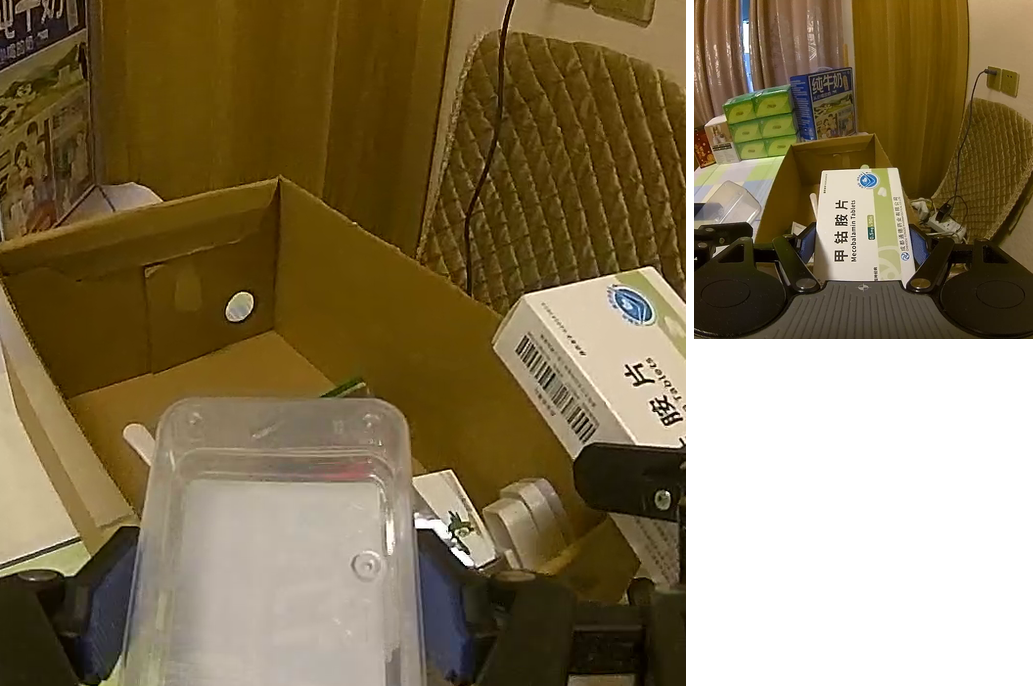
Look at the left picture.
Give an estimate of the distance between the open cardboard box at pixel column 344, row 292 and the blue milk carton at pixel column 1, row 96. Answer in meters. About 0.312 metres
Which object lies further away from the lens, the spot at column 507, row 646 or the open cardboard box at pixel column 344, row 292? The open cardboard box at pixel column 344, row 292
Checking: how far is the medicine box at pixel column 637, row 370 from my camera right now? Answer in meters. About 0.203 metres
